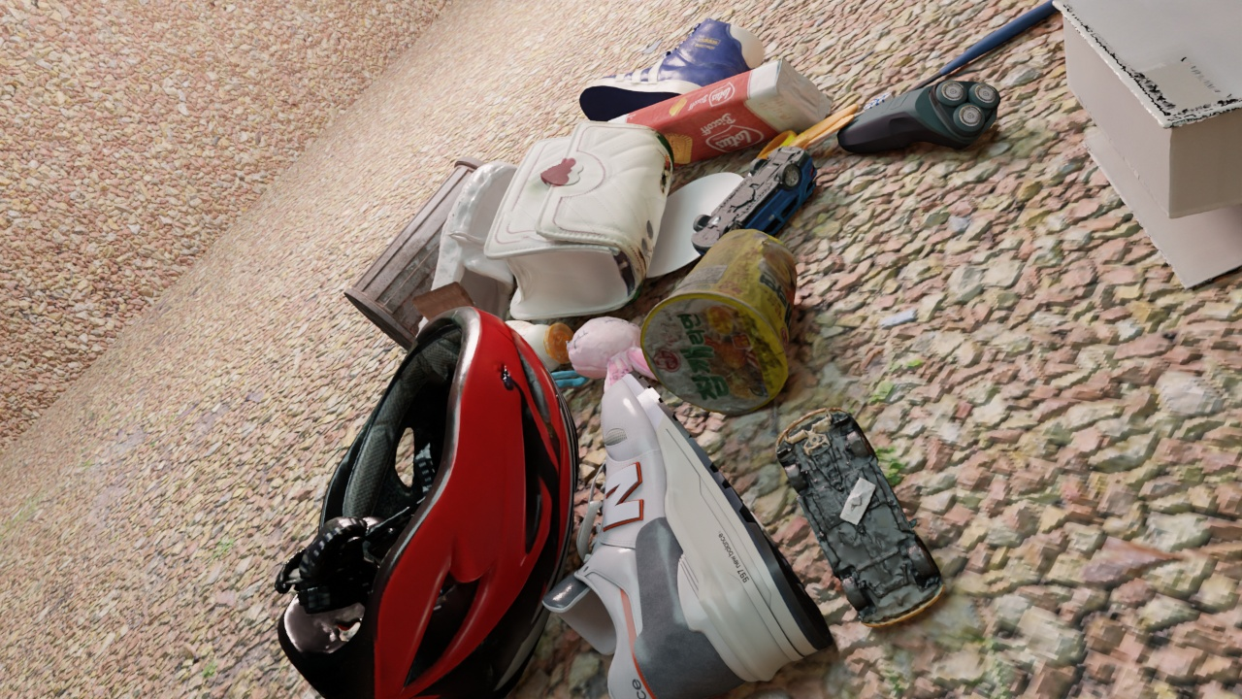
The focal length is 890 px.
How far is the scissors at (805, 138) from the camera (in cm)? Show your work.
Edge pixels: (754, 160), (859, 109)
Physical size across the view ≈ 10.0 cm
Size in pixels = √((859 - 754)² + (160 - 109)²) = 117 px
Depth = focal length × physical size / size in pixels = 890 × 10.0 / 117 = 76.1 cm
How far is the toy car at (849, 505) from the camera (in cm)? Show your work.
Edge pixels: (802, 416), (912, 617)
Physical size across the view ≈ 11.7 cm
Size in pixels = √((912 - 802)² + (617 - 416)²) = 229 px
Depth = focal length × physical size / size in pixels = 890 × 11.7 / 229 = 45.5 cm
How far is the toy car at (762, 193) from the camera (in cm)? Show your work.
Edge pixels: (700, 255), (807, 151)
Physical size across the view ≈ 12.2 cm
Size in pixels = √((807 - 700)² + (255 - 151)²) = 149 px
Depth = focal length × physical size / size in pixels = 890 × 12.2 / 149 = 72.9 cm
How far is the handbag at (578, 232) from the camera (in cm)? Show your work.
Edge pixels: (581, 122), (580, 316)
Physical size across the view ≈ 17.8 cm
Size in pixels = √((581 - 580)² + (316 - 122)²) = 194 px
Depth = focal length × physical size / size in pixels = 890 × 17.8 / 194 = 81.7 cm
